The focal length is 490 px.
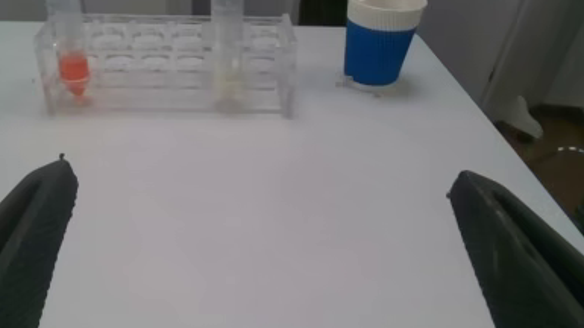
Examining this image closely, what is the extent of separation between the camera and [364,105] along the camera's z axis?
52.3 centimetres

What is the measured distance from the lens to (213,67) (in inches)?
18.90

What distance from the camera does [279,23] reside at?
0.51 meters

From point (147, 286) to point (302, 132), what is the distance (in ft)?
0.73

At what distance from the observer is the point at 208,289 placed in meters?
0.31

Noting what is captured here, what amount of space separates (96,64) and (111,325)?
0.28m

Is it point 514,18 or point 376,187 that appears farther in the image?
point 514,18

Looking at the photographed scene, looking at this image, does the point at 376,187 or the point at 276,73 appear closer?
the point at 376,187

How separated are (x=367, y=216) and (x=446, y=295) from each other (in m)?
0.08

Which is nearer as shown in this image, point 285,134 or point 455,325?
point 455,325

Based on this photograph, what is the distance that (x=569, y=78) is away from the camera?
1.99 meters

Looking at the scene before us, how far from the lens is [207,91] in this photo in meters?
0.49

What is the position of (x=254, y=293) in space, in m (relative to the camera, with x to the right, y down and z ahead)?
(-0.024, 0.083, 0.309)

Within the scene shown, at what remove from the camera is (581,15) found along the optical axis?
1.86m

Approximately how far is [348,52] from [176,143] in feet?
0.72

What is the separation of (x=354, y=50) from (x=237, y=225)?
0.26m

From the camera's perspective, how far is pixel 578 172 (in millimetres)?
1765

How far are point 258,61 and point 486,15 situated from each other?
1.32 metres

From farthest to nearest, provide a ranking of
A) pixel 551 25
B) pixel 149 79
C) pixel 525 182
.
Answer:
pixel 551 25 → pixel 149 79 → pixel 525 182

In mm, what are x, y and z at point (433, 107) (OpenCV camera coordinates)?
(142, -57, 536)

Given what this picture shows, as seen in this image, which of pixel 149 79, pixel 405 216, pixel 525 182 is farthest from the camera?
pixel 149 79

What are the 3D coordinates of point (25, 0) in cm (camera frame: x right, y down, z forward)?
(-73.4, -45.1, 129.8)

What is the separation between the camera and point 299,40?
656 mm
